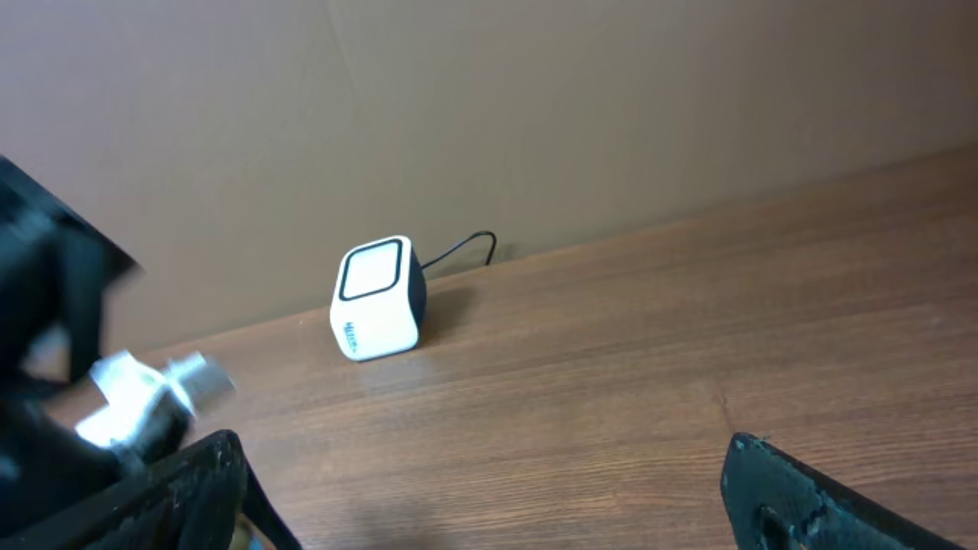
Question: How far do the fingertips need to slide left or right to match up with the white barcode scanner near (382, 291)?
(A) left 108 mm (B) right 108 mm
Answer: (A)

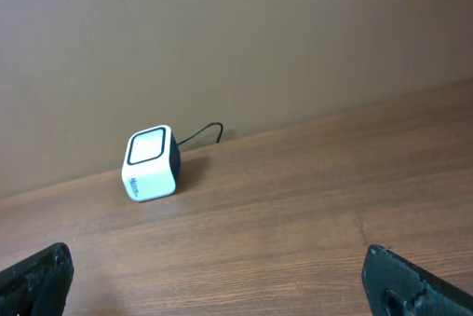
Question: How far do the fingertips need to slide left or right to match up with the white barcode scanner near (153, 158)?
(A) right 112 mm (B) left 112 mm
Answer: (B)

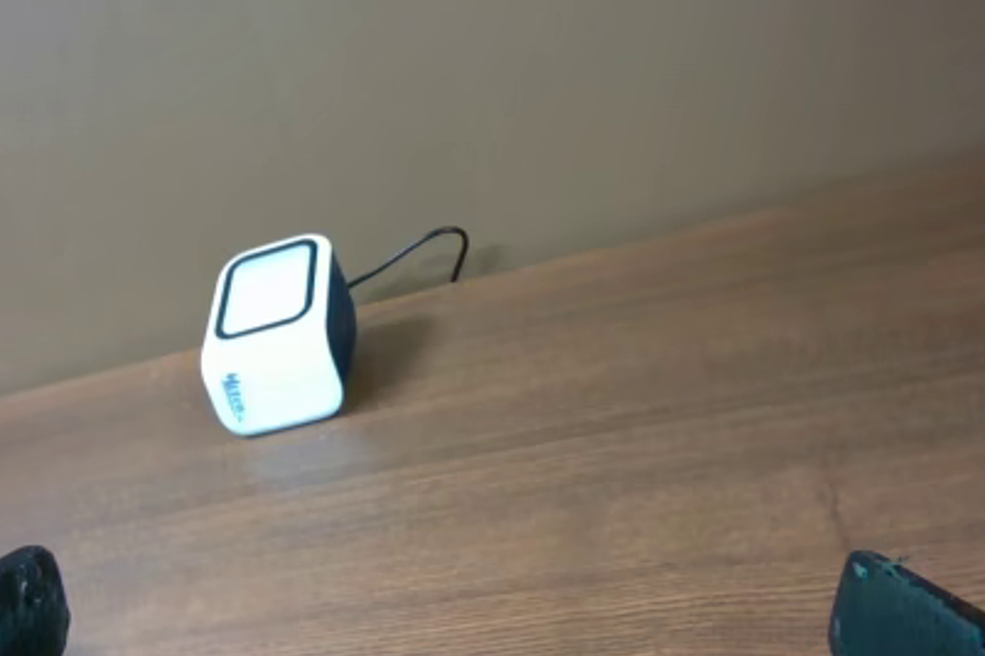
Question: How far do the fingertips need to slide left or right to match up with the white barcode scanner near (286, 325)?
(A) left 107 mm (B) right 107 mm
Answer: (A)

